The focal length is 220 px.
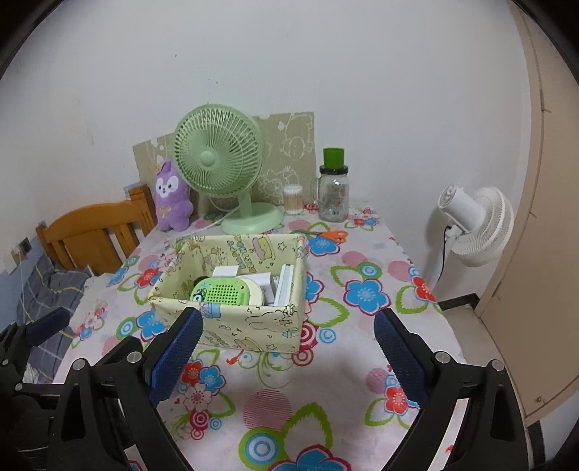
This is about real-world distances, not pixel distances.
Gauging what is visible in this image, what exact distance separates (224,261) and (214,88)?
19.59 inches

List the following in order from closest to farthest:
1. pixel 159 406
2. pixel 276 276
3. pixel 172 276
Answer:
pixel 159 406 < pixel 172 276 < pixel 276 276

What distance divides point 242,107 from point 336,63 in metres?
0.300

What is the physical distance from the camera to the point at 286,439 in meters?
0.178

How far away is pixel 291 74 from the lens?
1.566 ft

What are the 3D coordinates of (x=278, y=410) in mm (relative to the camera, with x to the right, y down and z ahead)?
(-11, 189, 209)

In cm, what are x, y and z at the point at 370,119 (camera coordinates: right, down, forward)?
(24.3, -38.1, 54.8)

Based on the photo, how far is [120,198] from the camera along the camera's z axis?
648 millimetres

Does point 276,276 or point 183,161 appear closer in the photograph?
point 276,276

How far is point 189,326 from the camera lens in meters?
0.094

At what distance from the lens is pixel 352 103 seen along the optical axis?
1.714 ft

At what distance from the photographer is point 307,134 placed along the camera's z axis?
1.904 ft

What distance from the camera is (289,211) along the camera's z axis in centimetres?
62.8

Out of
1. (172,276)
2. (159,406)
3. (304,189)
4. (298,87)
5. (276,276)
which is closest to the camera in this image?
(159,406)

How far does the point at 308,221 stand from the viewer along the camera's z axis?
582 millimetres

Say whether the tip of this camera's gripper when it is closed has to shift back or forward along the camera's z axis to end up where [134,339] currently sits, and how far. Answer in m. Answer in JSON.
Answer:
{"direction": "back", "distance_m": 0.022}

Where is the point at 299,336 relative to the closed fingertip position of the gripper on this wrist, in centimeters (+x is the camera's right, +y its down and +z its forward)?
(1.3, 6.8, 12.2)

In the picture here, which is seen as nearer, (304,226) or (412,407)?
(412,407)

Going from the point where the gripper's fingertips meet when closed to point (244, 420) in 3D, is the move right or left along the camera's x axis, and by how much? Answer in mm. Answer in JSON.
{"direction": "left", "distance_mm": 52}

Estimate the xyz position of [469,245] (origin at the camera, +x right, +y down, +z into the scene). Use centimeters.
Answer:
(57.4, -1.0, 53.0)

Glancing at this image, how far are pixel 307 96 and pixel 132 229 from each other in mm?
769

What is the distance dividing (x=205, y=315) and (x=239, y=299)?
62mm

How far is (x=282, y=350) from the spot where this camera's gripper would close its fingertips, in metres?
0.165

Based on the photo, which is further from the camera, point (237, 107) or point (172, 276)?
point (237, 107)

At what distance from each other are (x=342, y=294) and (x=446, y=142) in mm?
672

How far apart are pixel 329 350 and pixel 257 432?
0.472ft

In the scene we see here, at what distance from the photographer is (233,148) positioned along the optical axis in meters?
0.389
